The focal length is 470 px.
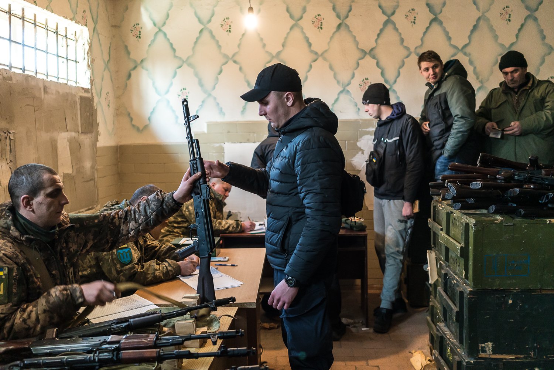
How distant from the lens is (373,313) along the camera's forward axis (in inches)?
162

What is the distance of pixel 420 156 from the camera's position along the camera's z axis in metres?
3.77

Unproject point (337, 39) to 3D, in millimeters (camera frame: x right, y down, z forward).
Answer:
(591, -1433, 4660)

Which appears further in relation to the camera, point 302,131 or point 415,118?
point 415,118

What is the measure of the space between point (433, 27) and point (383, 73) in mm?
639

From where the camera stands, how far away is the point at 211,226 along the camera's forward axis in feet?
7.51

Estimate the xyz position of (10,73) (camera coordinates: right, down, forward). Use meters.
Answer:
(-1.72, -0.72, 3.05)

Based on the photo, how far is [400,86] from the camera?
465cm

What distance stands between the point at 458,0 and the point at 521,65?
1.32 m

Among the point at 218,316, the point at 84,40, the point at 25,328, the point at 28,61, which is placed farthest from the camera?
the point at 84,40

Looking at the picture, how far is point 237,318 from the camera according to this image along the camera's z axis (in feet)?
7.49

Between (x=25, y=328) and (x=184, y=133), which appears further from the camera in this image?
(x=184, y=133)

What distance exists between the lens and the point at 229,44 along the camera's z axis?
4.75 m

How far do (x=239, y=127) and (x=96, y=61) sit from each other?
1.47m

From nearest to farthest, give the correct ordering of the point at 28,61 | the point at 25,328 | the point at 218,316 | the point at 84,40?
the point at 25,328 → the point at 218,316 → the point at 28,61 → the point at 84,40

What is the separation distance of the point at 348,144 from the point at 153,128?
2013 millimetres

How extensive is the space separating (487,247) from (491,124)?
2004mm

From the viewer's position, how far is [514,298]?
2.06 metres

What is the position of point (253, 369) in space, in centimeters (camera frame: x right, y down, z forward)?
(-6, 49, 125)

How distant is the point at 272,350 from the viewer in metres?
3.55

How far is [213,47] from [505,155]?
9.45ft

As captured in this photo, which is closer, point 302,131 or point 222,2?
point 302,131

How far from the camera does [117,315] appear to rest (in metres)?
2.04
